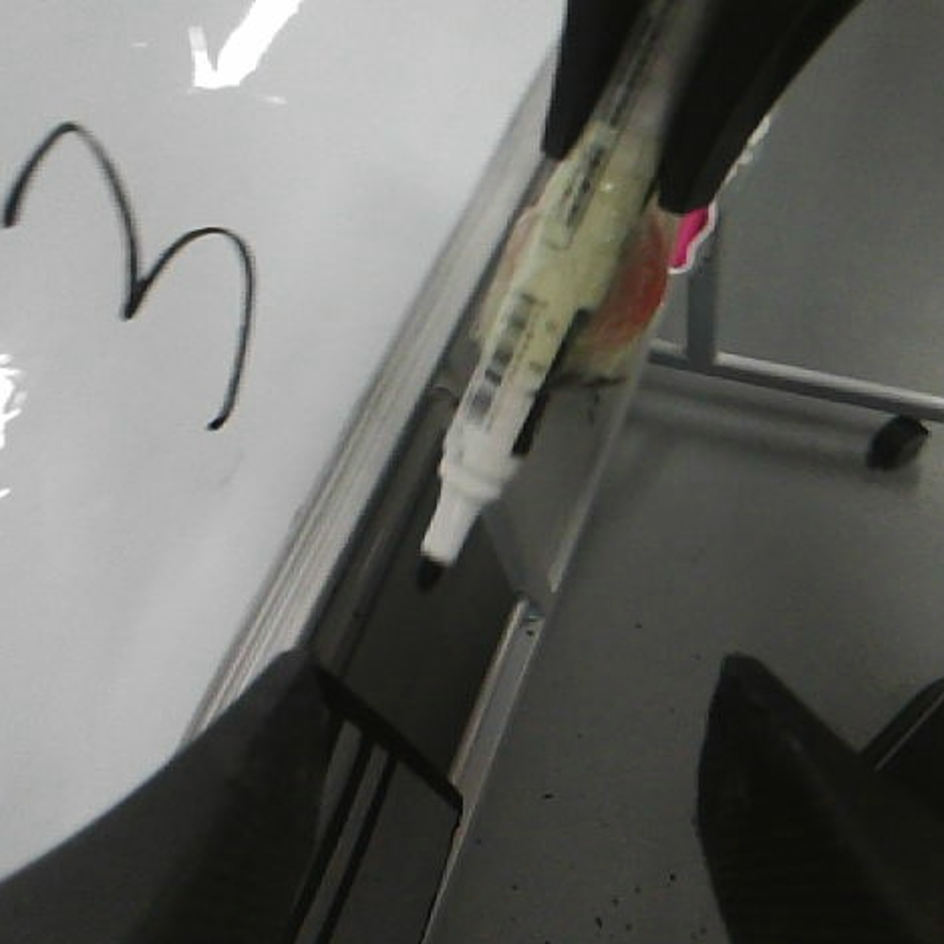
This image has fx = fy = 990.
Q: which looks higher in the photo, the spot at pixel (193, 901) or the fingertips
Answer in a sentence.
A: In the photo, the fingertips appear higher than the spot at pixel (193, 901).
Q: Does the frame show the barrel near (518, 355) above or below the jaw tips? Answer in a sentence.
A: The barrel near (518, 355) appears above the jaw tips in the frame.
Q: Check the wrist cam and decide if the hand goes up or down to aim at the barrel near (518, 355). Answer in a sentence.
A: Per the wrist feed, pointing the jaws at the barrel near (518, 355) needs a move up.
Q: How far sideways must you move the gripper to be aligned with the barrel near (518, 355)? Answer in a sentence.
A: For the fingers to line up with the barrel near (518, 355), the hand should shift 0.2 centimetres to the right.
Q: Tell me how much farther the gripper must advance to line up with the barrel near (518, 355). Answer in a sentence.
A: The fingertips would come level with the barrel near (518, 355) after a forward move of 6.5 centimetres.
